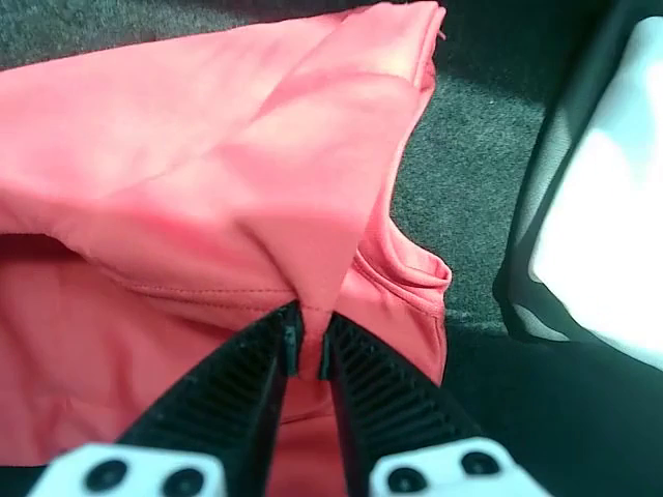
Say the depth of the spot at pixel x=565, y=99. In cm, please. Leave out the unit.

20.7

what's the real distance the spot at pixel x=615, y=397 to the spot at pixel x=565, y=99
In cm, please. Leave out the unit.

14.9

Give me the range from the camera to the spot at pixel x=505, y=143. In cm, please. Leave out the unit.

21.7

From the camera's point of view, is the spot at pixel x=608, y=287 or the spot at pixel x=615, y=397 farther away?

spot at pixel x=615, y=397

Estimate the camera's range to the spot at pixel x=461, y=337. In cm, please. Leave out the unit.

23.0

